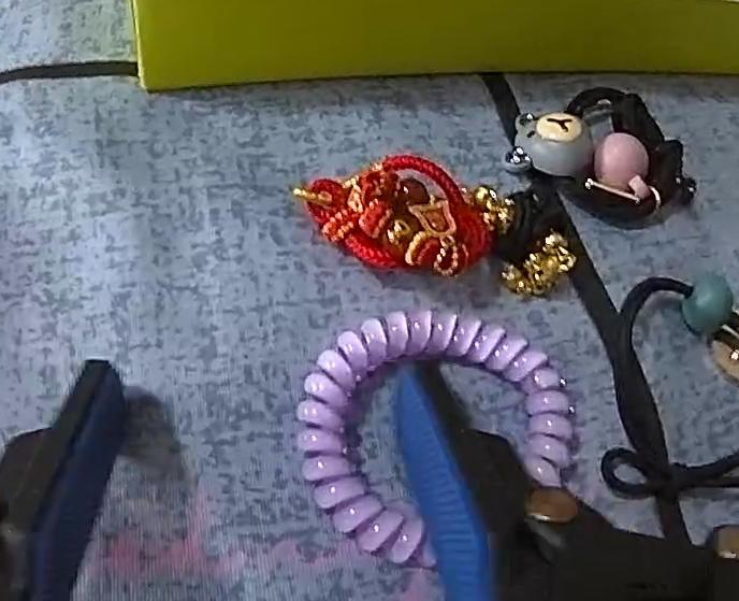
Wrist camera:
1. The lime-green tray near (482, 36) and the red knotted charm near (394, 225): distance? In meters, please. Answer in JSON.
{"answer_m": 0.066}
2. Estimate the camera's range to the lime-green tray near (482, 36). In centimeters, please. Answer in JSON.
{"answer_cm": 16.2}
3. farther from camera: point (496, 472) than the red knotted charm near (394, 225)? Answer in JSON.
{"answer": false}
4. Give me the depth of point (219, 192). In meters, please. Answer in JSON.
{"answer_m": 0.144}
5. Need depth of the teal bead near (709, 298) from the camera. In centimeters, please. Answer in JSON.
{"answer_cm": 14.1}
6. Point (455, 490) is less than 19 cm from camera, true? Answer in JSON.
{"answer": true}
